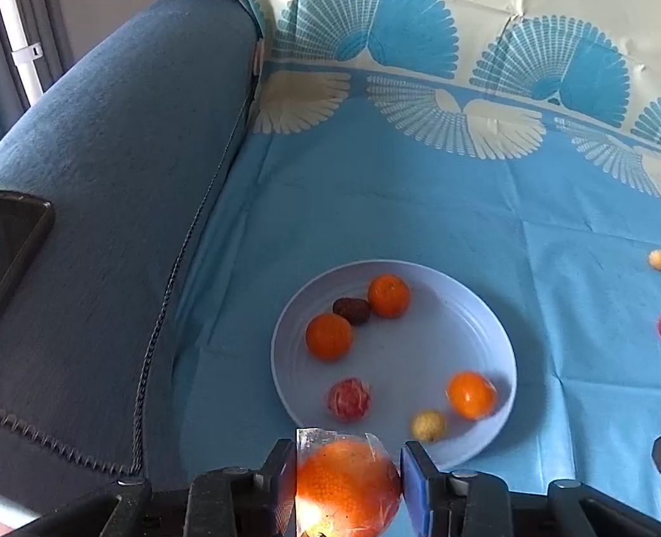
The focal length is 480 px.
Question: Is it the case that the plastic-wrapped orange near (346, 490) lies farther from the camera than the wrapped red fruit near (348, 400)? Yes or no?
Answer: No.

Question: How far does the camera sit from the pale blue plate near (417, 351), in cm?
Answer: The camera is 39.2cm from the pale blue plate near (417, 351).

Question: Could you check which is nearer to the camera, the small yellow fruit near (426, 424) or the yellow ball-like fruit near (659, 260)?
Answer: That would be the small yellow fruit.

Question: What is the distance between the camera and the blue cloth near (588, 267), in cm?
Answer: The blue cloth near (588, 267) sits about 48.3cm away.

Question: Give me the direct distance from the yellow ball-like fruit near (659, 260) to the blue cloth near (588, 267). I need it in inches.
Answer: It comes to 4.4in.

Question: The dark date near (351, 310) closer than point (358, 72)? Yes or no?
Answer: Yes.

